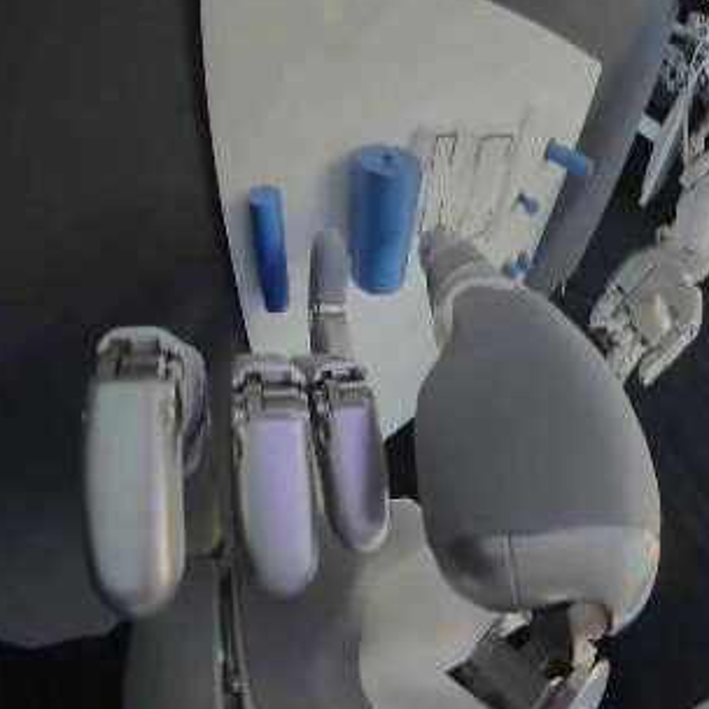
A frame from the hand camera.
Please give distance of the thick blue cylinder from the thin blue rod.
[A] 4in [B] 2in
B
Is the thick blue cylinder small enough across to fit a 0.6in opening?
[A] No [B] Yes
A
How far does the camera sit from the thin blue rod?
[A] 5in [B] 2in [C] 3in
A
